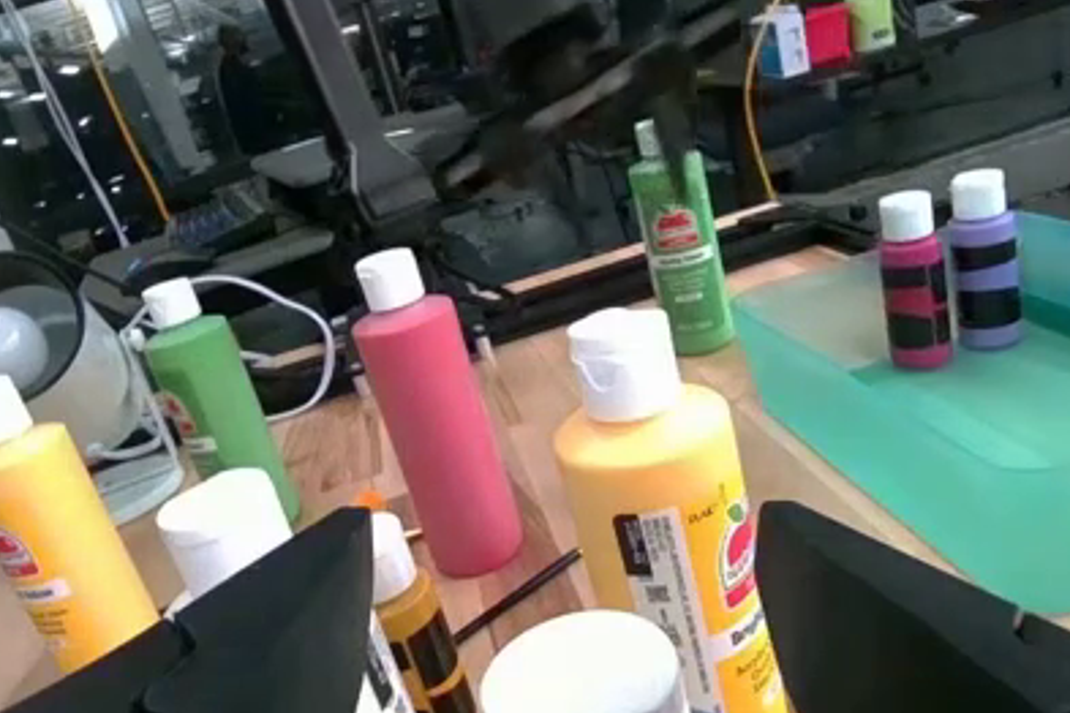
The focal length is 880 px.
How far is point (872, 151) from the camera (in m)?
3.683
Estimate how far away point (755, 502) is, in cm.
43.8
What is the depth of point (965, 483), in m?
0.312
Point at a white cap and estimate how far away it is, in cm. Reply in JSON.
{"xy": [584, 706], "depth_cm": 12.5}
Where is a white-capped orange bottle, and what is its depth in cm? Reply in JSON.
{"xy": [23, 477], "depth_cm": 37.2}
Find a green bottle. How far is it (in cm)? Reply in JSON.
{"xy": [211, 401], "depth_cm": 50.9}
